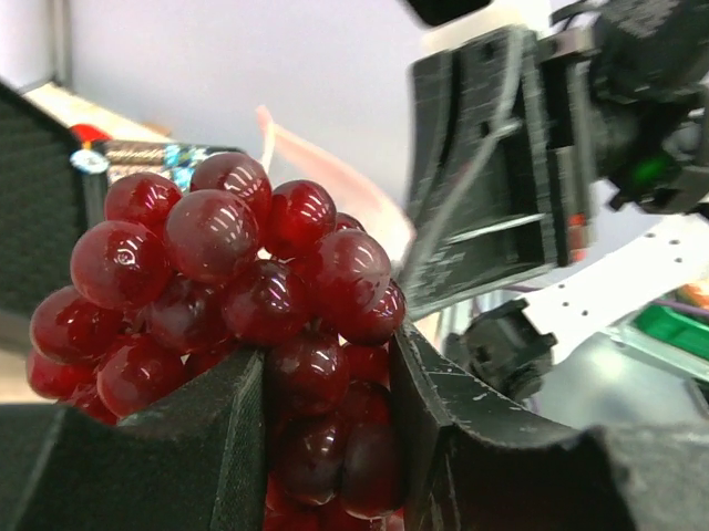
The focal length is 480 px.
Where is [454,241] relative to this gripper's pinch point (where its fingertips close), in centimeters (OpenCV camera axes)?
(4.3, -2.8, 3.4)

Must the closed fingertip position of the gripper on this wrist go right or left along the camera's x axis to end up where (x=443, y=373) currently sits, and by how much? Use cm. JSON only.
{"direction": "right", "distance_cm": 2.4}

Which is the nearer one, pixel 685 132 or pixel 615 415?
pixel 615 415

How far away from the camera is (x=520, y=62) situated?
19.0 cm

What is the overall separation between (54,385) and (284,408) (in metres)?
0.07

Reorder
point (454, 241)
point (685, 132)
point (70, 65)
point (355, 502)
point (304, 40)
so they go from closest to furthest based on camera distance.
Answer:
point (355, 502) < point (454, 241) < point (685, 132) < point (304, 40) < point (70, 65)

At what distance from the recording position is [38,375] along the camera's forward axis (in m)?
0.12

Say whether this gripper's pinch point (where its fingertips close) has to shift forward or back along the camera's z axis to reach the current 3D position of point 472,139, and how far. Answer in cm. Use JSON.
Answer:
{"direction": "forward", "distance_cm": 4.0}

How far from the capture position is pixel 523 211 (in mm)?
205

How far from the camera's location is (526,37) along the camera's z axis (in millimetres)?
190

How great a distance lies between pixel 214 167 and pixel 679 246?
0.49m

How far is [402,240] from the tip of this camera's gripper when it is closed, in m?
0.05

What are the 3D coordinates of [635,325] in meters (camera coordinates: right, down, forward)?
(0.476, 0.103, 0.825)

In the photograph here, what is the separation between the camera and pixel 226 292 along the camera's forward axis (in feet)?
0.37

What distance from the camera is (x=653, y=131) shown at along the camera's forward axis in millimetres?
276

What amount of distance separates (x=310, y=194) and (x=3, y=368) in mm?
434

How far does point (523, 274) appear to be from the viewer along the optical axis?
0.660 ft

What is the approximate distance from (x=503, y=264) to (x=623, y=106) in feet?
0.42

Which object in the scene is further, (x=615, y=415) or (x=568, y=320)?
(x=568, y=320)

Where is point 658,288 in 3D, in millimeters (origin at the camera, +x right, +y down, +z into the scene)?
(287, 21, 459)

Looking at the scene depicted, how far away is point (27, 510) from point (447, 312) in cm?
67.6

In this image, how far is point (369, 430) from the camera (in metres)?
0.11

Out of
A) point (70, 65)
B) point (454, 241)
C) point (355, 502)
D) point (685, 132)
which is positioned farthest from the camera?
point (70, 65)

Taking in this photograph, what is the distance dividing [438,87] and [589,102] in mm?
92

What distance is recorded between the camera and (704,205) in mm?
470

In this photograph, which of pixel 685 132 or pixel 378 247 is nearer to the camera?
pixel 378 247

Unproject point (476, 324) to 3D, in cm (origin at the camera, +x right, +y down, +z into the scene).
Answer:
(12.6, 6.1, 49.9)
